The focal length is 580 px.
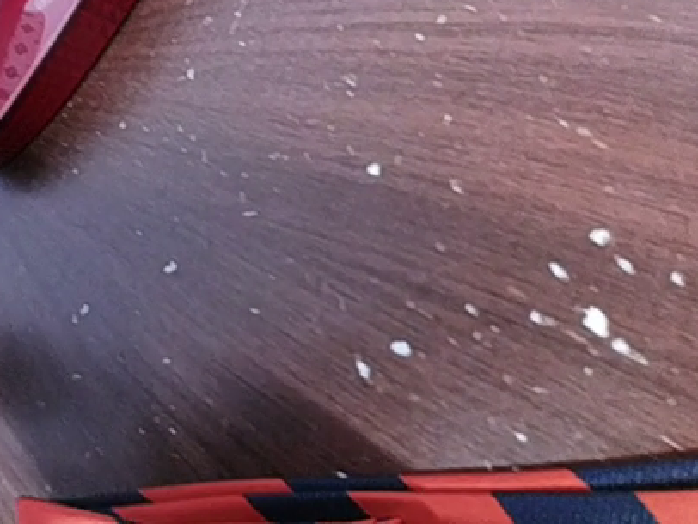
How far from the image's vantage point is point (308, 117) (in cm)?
15.0

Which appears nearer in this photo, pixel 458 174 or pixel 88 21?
pixel 458 174

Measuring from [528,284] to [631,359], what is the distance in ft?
0.080

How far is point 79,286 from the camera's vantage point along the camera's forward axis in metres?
0.200

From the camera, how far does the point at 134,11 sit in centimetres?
23.1

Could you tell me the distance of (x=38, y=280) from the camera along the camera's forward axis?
223 mm

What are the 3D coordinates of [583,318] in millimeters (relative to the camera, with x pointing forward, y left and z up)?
(98, -42, -10)

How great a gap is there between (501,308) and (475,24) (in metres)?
0.066

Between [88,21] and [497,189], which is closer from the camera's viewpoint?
[497,189]

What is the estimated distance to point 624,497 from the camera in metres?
0.081

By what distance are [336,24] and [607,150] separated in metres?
0.085

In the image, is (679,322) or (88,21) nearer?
(679,322)

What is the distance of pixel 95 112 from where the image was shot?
22.6 centimetres

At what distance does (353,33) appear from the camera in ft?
0.486

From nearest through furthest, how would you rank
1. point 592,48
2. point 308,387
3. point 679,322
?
point 679,322 → point 592,48 → point 308,387

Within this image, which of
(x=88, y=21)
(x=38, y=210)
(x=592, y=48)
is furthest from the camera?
(x=38, y=210)

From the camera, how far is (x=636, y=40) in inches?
4.04

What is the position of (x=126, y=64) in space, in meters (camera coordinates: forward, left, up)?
(0.221, 0.092, 0.082)

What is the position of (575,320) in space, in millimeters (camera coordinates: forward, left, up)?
(99, -41, -10)

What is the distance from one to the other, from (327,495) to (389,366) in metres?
0.029

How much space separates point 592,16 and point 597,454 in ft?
0.287

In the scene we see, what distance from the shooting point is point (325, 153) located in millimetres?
144

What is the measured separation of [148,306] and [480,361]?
10.7 centimetres
